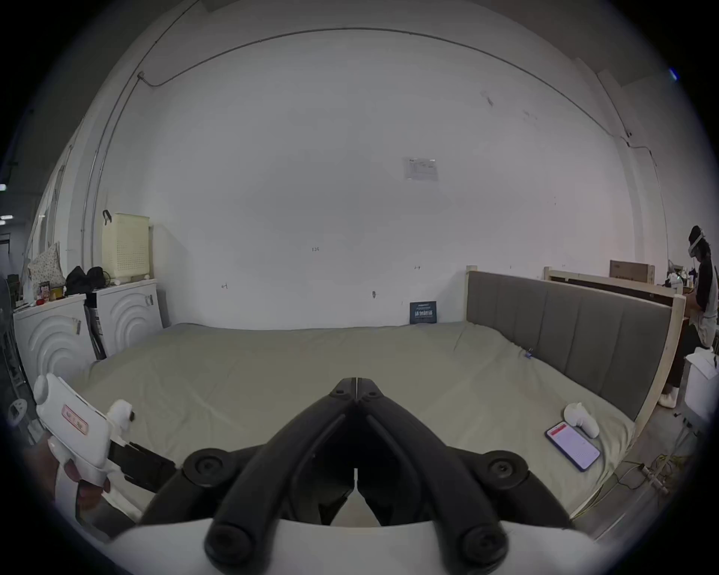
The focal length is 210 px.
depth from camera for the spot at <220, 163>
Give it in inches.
about 43.5 in

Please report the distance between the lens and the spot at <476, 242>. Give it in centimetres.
about 124.1 cm

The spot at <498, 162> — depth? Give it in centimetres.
about 116.8 cm

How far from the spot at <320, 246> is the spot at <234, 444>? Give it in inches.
about 41.7 in

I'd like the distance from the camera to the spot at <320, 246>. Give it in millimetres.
about 1212 mm

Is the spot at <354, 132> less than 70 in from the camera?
yes

